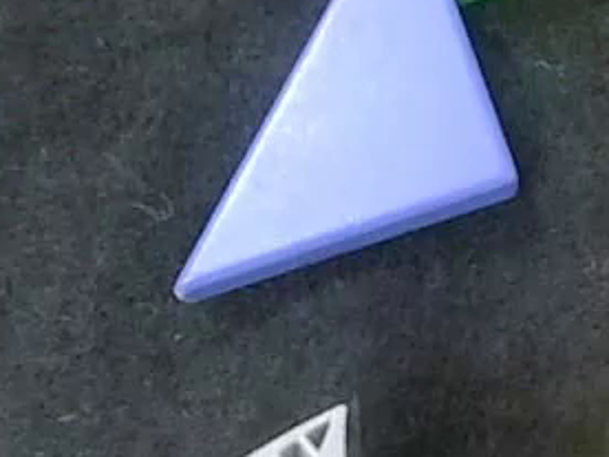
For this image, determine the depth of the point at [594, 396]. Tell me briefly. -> The point at [594, 396] lies at roughly 5.2 inches from the camera.
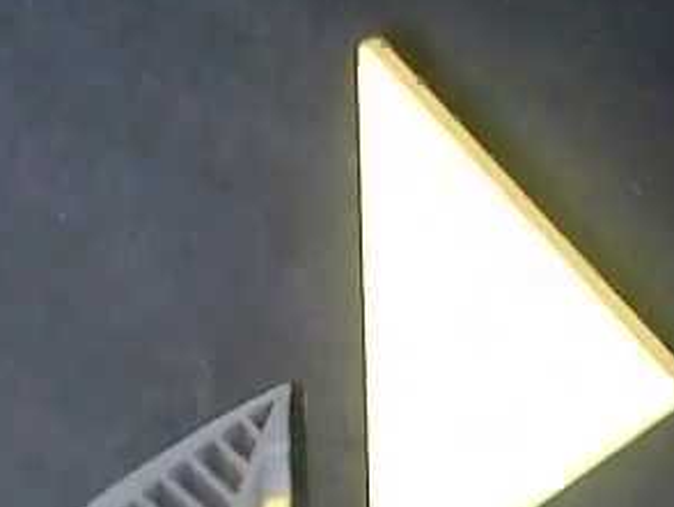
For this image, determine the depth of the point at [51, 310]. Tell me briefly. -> The point at [51, 310] lies at roughly 7.5 inches from the camera.
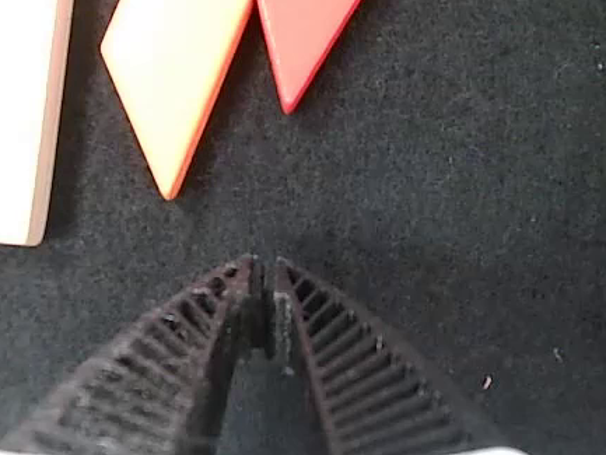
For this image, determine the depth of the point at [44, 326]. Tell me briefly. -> The point at [44, 326] lies at roughly 5.3 inches from the camera.
